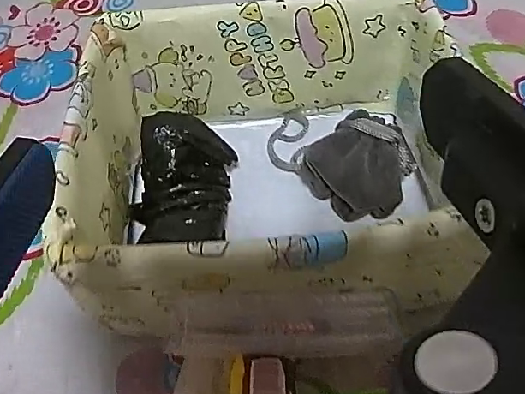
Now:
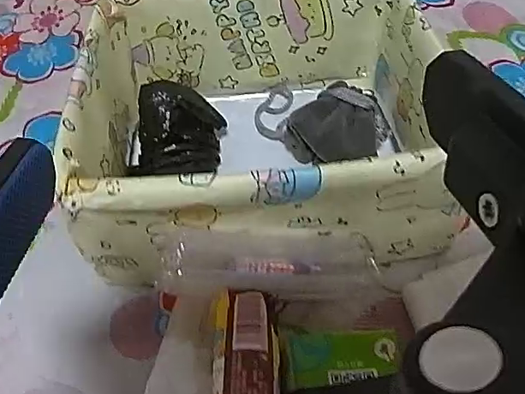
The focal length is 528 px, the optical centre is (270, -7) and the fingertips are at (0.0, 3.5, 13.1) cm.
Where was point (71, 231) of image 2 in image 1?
[70, 292]
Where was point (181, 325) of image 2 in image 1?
[192, 382]
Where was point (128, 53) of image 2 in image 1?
[128, 80]
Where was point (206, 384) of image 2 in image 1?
out of view
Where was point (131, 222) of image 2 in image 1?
[135, 288]
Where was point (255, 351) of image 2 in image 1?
out of view
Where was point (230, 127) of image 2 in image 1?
[241, 159]
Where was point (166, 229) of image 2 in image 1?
[174, 294]
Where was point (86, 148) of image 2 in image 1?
[82, 204]
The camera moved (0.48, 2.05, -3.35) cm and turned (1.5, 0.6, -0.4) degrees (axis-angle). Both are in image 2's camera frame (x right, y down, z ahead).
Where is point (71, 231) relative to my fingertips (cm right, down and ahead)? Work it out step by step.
In image 1: (70, 292)
Lens distortion: too large to triangulate
Depth by eye: about 21.3 cm
Right of the camera: about -9.2 cm
Down from the camera: about 11.0 cm
Offset = (right, down, depth) - fingertips = (-9.2, 11.0, 21.3) - (0.0, 3.5, 13.1) = (-9.2, 7.5, 8.2) cm
Between the fingers? no
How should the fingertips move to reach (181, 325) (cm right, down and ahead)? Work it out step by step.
In image 1: (192, 382)
Lens distortion: too large to triangulate
Depth by eye: about 22.0 cm
Right of the camera: about -4.4 cm
Down from the camera: about 16.3 cm
Offset = (right, down, depth) - fingertips = (-4.4, 16.3, 22.0) - (0.0, 3.5, 13.1) = (-4.4, 12.8, 8.9) cm
Between the fingers? no
